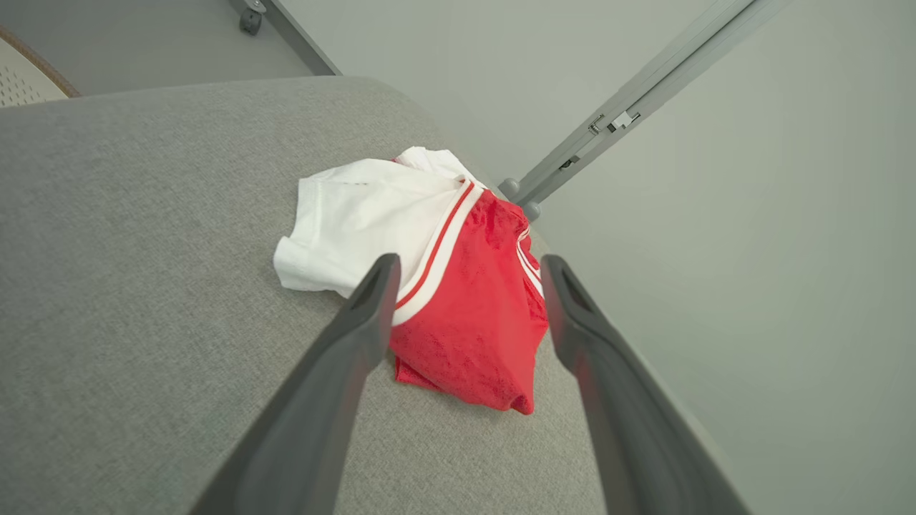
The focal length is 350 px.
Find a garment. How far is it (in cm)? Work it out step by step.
Position in the image: (408, 206)
Endpoints: (313, 176), (534, 355)
Size in pixels = sqrt((534 - 313)^2 + (355 - 176)^2) = 284 px
Actual size ≈ 17.7 cm
Depth = focal length * actual size / size in pixels = 350 * 17.7 / 284 = 21.8 cm
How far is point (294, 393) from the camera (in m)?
0.063
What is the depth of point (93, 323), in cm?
14.2
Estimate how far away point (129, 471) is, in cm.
12.8
